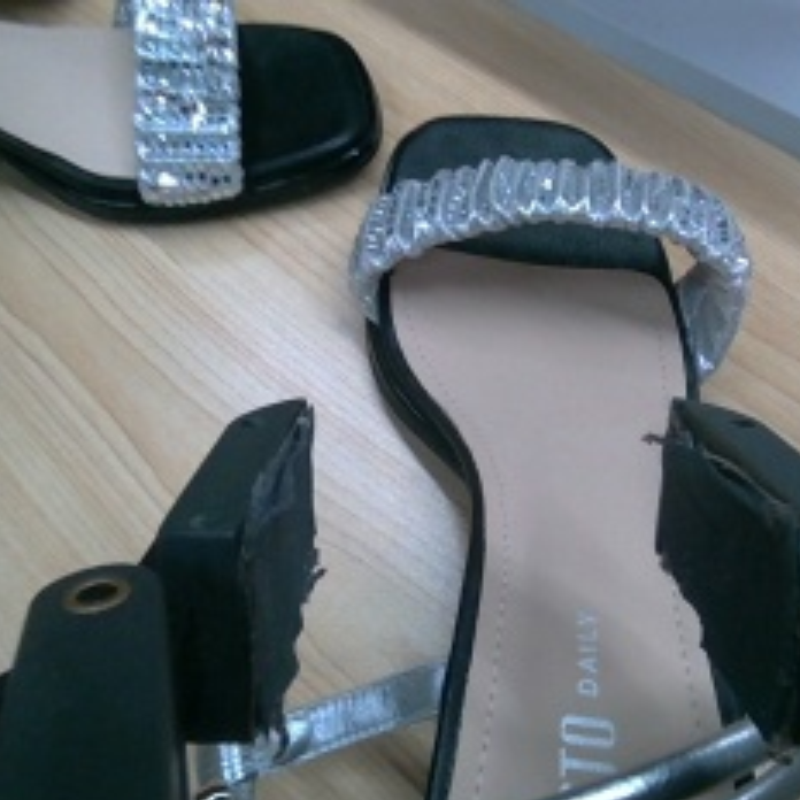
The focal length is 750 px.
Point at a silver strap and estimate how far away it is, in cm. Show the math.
Pixel: (187, 77)
Opposite edges: (138, 104), (241, 97)
Size in the image = sqrt((241 - 138)**2 + (104 - 97)**2) = 103 px
Actual size ~ 3.0 cm
Depth = focal length * actual size / size in the image = 750 * 3.0 / 103 = 21.8 cm
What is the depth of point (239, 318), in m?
0.22
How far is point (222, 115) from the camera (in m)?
0.22
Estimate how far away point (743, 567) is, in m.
0.08
